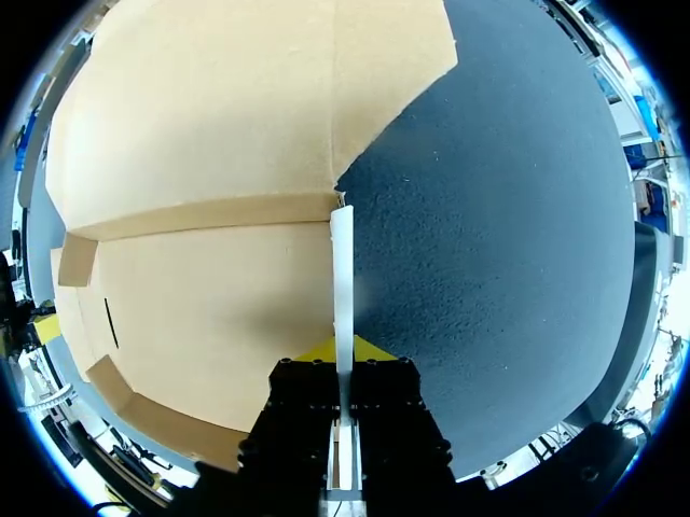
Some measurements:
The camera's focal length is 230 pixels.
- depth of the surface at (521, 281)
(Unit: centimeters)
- around 10.6 centimeters
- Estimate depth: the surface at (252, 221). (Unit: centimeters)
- around 9.8 centimeters
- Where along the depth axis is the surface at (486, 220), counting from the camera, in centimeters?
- around 10.2 centimeters
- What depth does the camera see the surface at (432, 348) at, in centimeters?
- around 10.8 centimeters
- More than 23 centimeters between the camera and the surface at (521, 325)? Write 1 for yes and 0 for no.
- 0
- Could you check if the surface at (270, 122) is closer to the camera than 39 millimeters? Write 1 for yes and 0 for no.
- 0
